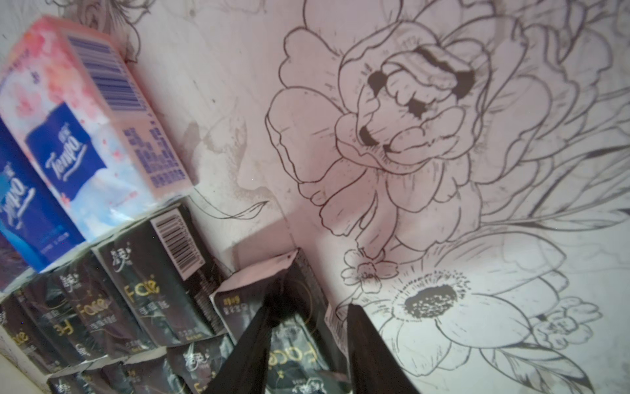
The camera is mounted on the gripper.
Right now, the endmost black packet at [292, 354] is 1.6 centimetres from the gripper tips.
